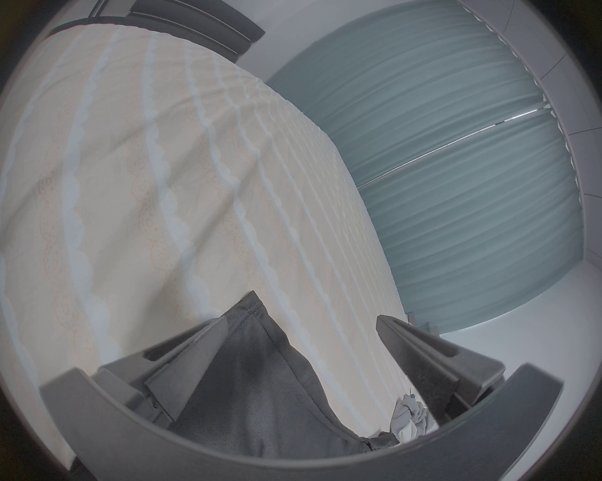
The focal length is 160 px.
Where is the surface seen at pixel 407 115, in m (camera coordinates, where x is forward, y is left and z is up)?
(0.961, -0.868, 1.015)

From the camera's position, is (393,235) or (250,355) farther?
(393,235)

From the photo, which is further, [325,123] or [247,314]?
[325,123]

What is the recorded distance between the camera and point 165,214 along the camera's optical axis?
10.2 centimetres

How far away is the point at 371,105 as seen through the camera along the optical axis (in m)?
1.076

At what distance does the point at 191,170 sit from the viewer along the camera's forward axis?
0.430 feet

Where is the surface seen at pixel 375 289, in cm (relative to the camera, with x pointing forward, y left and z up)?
(51.4, -25.5, -17.0)

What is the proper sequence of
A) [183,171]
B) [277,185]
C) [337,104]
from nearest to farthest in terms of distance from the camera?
[183,171] < [277,185] < [337,104]

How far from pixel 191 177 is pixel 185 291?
10.3 centimetres

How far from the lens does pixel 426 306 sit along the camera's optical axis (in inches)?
49.49

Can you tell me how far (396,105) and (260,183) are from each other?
1544mm

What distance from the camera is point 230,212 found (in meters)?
0.158

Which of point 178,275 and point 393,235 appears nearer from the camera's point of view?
point 178,275

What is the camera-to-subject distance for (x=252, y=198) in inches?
7.57

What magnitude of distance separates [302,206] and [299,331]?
0.203 metres

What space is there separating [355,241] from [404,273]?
114.0 centimetres

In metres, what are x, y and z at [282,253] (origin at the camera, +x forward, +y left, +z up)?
(0.203, 0.022, -0.017)

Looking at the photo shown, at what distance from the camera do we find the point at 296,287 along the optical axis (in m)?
0.201

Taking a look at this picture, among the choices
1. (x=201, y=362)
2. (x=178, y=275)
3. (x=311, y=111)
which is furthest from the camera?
(x=311, y=111)

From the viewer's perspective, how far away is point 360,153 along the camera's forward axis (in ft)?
4.063

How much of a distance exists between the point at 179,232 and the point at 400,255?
1527 millimetres

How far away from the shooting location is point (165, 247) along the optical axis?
0.096 metres

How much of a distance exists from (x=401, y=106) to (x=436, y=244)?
1.180m
